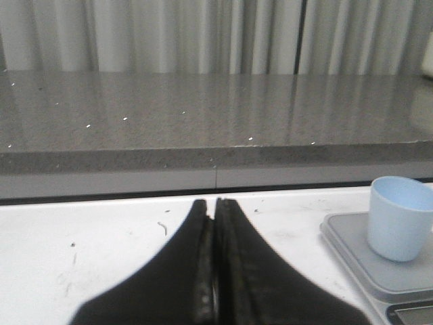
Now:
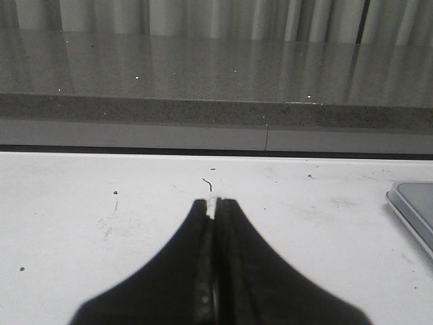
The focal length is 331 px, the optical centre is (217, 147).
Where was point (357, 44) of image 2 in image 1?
[295, 75]
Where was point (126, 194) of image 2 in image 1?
[84, 246]
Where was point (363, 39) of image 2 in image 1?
[300, 68]
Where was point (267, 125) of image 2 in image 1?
[215, 166]
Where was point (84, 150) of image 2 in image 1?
[37, 202]
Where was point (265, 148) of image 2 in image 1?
[215, 185]
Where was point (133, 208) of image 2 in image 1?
[91, 262]
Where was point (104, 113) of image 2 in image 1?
[57, 166]
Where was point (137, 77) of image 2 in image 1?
[88, 125]
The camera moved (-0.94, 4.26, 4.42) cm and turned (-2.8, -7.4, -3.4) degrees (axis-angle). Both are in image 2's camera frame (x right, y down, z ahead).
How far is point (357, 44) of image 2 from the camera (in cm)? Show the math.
Match in image 1: (295, 75)
Lens distortion: small
Without the rotation = (295, 75) rotated by (2.8, 7.4, 3.4) degrees = (348, 61)
Shift in y = 61 - 44 = 17 px
Pixels from centre = 61 - 147 = -86 px
Depth = (focal length * move down - pixels from centre * move ahead) / shift = (331 * 4.26 - (-86) * 4.42) / 17 = (1410.06 - (-380.12)) / 17 = 1790.18 / 17 = 105.3 cm
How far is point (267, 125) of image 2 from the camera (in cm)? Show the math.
Match in image 1: (215, 166)
Lens distortion: small
Without the rotation = (215, 166) rotated by (2.8, 7.4, 3.4) degrees = (257, 151)
Shift in y = 151 - 125 = 26 px
Pixels from centre = 151 - 147 = 4 px
Depth = (focal length * move down - pixels from centre * move ahead) / shift = (331 * 4.26 - 4 * 4.42) / 26 = (1410.06 - 17.68) / 26 = 1392.38 / 26 = 53.6 cm
